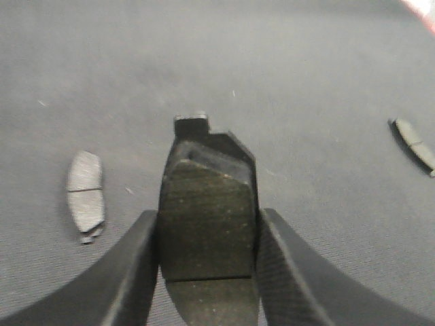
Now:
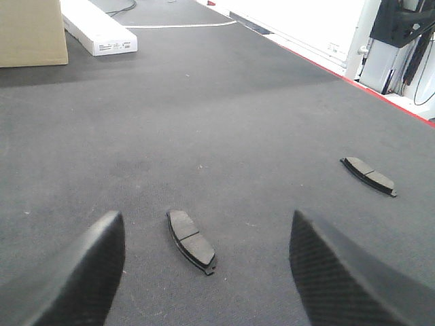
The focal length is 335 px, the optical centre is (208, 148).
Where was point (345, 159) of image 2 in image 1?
[394, 121]
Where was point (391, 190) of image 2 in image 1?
[431, 170]
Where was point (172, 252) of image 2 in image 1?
hidden
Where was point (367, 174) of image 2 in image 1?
[412, 145]
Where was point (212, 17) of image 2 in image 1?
out of view
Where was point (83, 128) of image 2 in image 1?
[116, 16]
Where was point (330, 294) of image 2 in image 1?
on the gripper
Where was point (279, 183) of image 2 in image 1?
[313, 132]
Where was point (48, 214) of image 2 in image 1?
[64, 110]
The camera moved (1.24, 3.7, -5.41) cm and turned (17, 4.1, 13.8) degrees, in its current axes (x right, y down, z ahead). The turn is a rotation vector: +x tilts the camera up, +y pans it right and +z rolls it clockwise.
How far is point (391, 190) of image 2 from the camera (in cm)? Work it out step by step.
Match in image 1: (431, 170)
Lens distortion: small
Without the rotation = (431, 170) rotated by (-17, -4.1, -13.8) degrees = (417, 218)
Parallax in y = 218 - 190 = 28 px
Pixels from centre = 218 - 148 = 70 px
Depth = (focal length * move down - pixels from centre * move ahead) / parallax = (335 * 3.7 - 70 * (-5.41)) / 28 = (1239.5 - (-378.7)) / 28 = 1618.2 / 28 = 57.8 cm
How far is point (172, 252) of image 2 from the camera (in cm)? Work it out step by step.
Match in image 1: hidden, so can't triangulate
Depth by eye ~ 44.5 cm
